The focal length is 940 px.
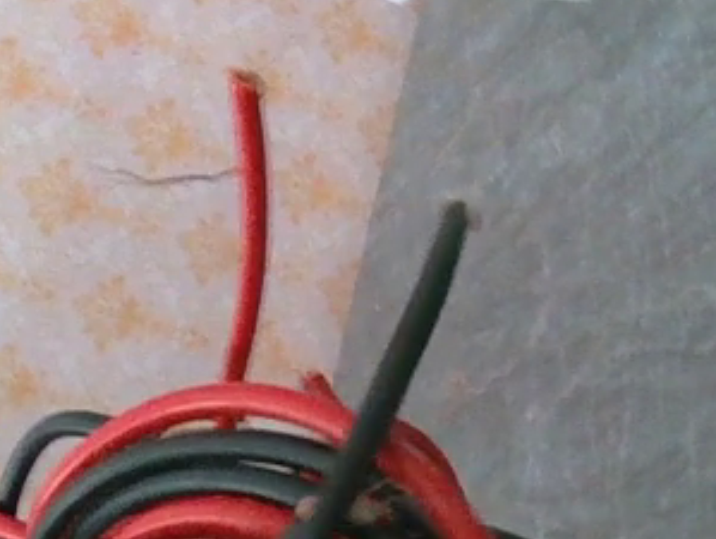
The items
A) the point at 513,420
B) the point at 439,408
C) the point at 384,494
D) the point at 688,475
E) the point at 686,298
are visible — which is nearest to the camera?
the point at 384,494

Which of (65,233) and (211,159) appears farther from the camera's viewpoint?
(211,159)

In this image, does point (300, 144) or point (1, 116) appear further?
point (300, 144)

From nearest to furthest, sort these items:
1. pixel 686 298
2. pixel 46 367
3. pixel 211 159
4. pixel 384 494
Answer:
pixel 384 494 → pixel 686 298 → pixel 46 367 → pixel 211 159

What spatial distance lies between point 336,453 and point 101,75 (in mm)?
675

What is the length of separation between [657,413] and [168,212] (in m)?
0.447

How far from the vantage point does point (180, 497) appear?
97 mm

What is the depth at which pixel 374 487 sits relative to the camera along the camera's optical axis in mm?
85

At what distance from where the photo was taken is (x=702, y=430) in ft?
1.153

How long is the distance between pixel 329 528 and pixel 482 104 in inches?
21.21

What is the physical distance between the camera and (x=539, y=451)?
0.434m

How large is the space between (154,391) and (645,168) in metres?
0.414

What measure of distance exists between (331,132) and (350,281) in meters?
0.124

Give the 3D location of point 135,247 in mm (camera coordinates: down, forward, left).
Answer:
(-16, 707, 170)

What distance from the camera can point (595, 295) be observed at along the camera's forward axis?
43.5 centimetres

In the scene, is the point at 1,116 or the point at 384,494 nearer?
the point at 384,494

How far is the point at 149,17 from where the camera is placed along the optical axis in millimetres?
732

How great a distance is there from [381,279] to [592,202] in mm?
221

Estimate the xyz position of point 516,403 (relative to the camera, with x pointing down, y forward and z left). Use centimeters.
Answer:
(6.7, 46.4, -7.8)

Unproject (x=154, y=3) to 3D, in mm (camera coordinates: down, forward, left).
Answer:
(-205, 736, 159)

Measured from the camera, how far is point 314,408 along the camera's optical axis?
92 mm

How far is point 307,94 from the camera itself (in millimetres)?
782

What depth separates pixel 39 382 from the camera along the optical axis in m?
0.666
